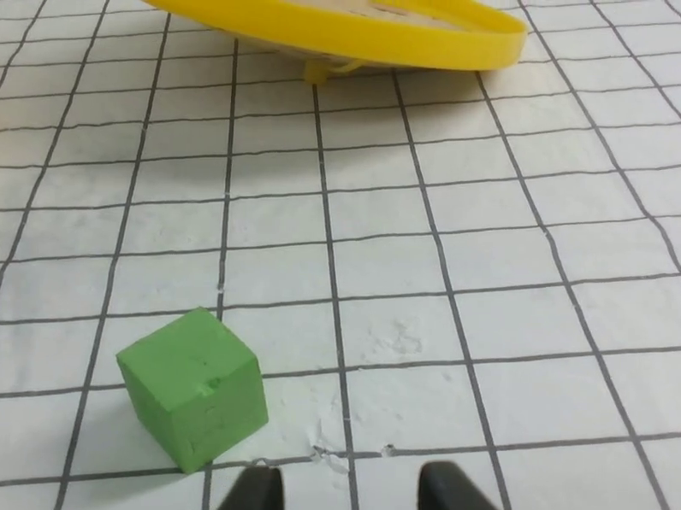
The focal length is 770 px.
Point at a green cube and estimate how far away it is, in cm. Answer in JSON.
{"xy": [191, 370], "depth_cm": 24.5}
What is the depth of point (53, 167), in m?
0.40
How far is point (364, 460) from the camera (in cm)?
25.9
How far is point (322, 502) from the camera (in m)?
0.25
